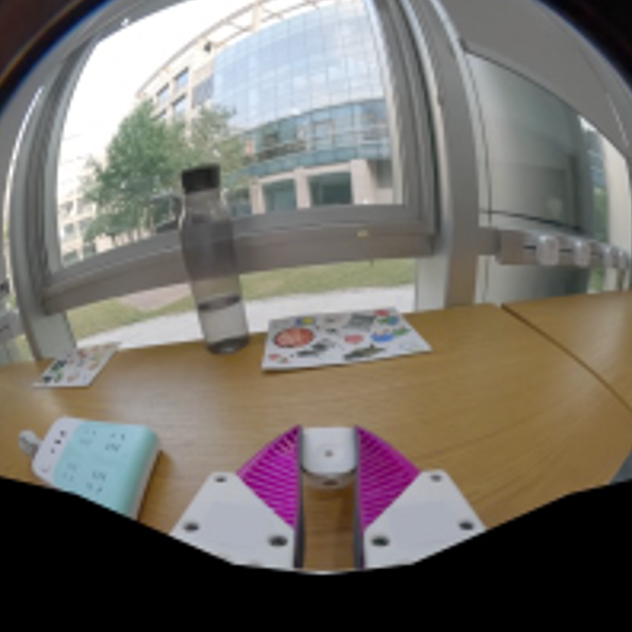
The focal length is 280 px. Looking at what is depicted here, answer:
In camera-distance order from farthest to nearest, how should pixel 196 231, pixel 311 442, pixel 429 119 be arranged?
1. pixel 429 119
2. pixel 196 231
3. pixel 311 442

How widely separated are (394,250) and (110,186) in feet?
1.927

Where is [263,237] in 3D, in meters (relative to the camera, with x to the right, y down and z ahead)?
(-0.083, -0.124, 0.425)

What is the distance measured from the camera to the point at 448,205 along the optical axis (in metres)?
0.389

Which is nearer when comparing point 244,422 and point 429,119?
point 244,422

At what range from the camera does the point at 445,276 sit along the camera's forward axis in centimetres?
43.5

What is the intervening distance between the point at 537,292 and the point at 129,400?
973mm

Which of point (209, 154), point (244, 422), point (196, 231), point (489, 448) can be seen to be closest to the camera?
point (489, 448)

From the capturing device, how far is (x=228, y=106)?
383 millimetres

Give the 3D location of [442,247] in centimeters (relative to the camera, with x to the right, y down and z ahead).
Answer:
(21.3, -11.8, 43.2)

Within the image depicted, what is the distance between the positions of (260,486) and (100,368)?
420mm

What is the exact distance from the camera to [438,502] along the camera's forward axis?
7.1 centimetres

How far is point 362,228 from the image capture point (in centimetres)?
43.1

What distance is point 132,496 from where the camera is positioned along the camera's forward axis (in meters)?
0.133

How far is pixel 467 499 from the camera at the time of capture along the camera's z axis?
0.139 m

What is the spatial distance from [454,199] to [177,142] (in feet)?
1.655

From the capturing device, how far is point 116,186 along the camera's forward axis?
41.1 cm

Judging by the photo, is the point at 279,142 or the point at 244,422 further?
the point at 279,142

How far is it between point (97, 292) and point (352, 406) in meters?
0.536

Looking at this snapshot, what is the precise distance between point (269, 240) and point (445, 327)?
0.982ft

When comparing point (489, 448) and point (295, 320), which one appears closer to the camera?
point (489, 448)

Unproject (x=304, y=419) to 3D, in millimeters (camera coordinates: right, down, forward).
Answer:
(-10, 94, 242)

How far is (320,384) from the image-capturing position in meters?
0.291
